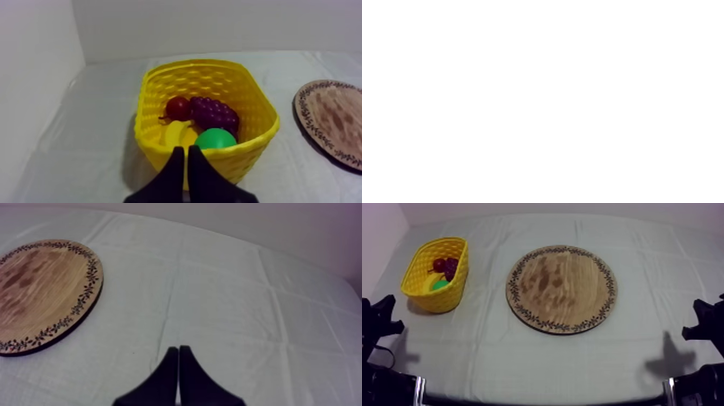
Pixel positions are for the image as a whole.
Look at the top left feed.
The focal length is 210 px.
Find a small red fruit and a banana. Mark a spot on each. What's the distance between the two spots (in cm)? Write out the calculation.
Small red fruit: at (178, 107), depth ≈ 39.4 cm
Banana: at (176, 132), depth ≈ 36.5 cm
Offset in the image plane ≈ 4.4 cm
Depth offset = 39.4 - 36.5 = 2.9 cm
Distance = sqrt(offset in the image plane^2 + depth offset^2) = sqrt(4.4^2 + 2.9^2) = 5.3 cm
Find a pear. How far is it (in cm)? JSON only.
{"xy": [215, 139], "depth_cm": 29.6}
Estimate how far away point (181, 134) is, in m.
0.368
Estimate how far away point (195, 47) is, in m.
0.693
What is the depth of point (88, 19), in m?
0.626
